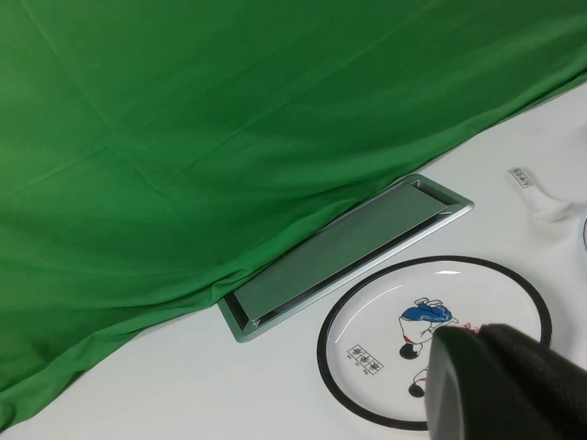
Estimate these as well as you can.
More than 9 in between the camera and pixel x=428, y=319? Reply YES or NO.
YES.
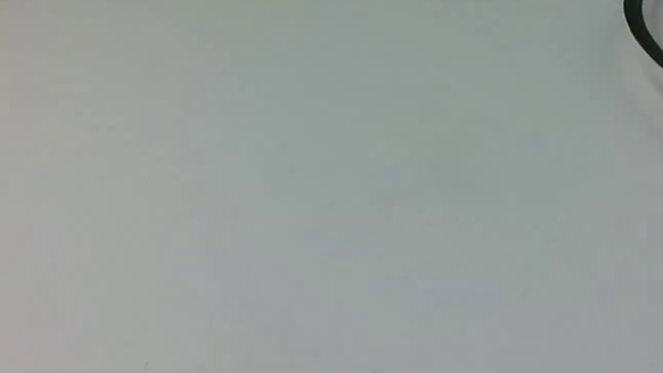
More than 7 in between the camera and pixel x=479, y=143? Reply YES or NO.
YES.
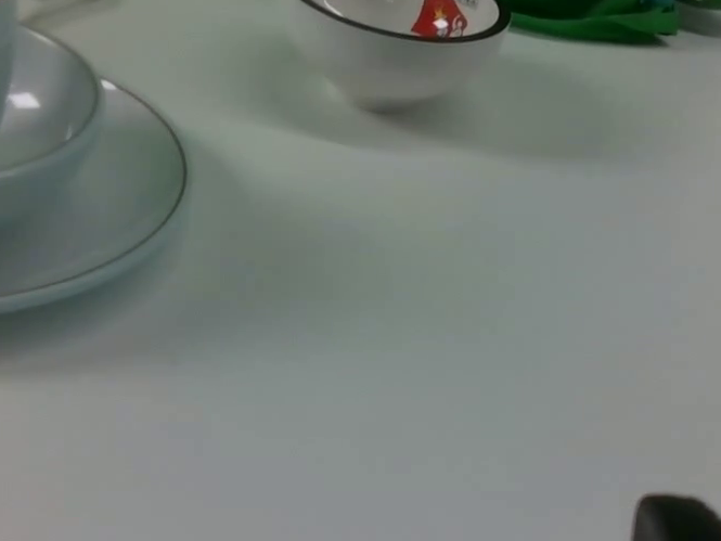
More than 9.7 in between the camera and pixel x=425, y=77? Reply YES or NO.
YES.
